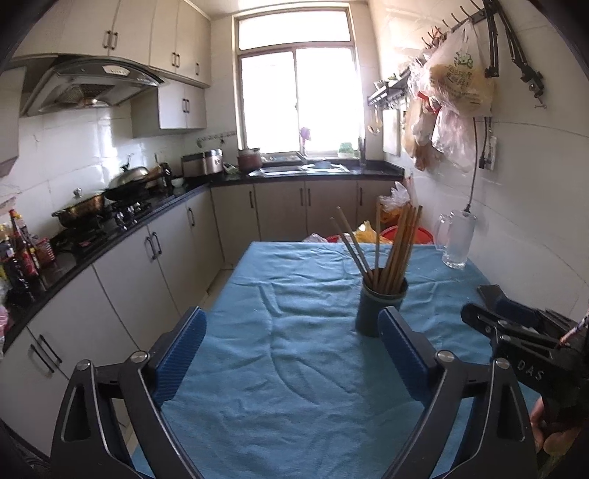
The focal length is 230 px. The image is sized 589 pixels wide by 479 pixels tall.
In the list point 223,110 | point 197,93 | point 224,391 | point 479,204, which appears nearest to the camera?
point 224,391

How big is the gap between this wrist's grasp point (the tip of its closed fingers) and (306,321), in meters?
0.303

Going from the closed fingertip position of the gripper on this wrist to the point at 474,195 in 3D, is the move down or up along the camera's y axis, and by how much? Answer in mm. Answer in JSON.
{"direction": "up", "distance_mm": 221}

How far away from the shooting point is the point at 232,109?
1.810 metres

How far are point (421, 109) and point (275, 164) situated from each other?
1.406 m

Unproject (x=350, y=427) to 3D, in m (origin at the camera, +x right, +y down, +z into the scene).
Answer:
(0.075, 0.238, 0.219)

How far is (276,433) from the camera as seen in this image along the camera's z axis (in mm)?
217

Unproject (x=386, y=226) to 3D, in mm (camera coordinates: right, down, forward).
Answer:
(608, -122, 1381)

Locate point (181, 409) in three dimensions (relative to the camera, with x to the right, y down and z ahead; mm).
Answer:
(-162, 238, 235)

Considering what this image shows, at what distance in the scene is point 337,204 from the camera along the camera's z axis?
157.3 centimetres

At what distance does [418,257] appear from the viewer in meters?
0.595

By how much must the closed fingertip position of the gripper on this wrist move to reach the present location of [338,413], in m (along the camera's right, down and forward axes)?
(0.061, 0.193, 0.110)

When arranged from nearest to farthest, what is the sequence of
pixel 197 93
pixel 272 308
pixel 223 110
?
pixel 272 308
pixel 197 93
pixel 223 110

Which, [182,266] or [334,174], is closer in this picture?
[182,266]

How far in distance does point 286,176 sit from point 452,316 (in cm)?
137.0

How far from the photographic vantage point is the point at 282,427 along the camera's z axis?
225mm

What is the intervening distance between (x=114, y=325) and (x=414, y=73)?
1.667m

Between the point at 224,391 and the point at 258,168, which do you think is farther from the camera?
the point at 258,168

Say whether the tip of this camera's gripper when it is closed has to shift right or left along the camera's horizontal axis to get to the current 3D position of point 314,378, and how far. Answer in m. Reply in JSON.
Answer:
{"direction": "right", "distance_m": 0.033}

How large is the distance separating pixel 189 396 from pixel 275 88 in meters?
2.304

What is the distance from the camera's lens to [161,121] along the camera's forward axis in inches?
48.64

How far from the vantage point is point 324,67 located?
64.06 inches

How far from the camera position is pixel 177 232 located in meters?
1.228

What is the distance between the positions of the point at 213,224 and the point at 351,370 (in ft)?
5.326

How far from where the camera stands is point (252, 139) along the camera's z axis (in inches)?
80.30

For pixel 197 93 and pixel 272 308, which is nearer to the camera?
pixel 272 308

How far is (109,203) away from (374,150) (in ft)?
6.859
